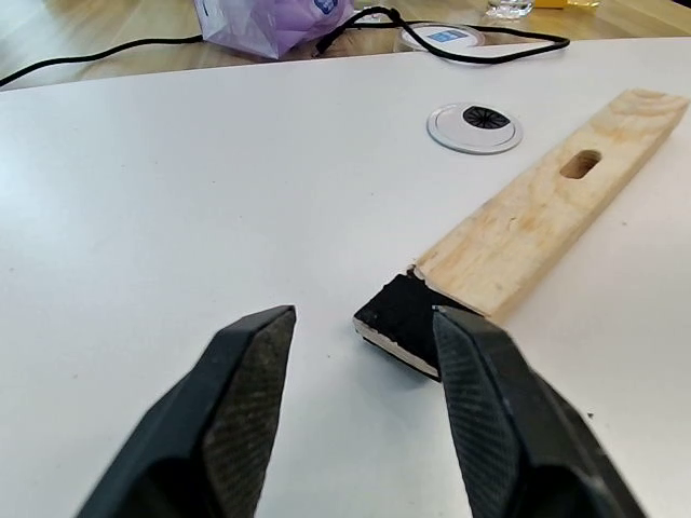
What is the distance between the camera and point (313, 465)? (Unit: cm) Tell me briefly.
The estimated depth of point (313, 465) from the camera is 10.3 centimetres.
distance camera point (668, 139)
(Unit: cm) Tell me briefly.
In camera coordinates, point (668, 139) has a depth of 20.5 centimetres.
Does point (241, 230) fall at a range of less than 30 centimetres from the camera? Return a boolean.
true
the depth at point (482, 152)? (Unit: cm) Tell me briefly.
The estimated depth of point (482, 152) from the camera is 19.8 centimetres.
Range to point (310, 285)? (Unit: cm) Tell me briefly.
From the viewpoint of this photo, point (310, 285) is 14.3 centimetres away.
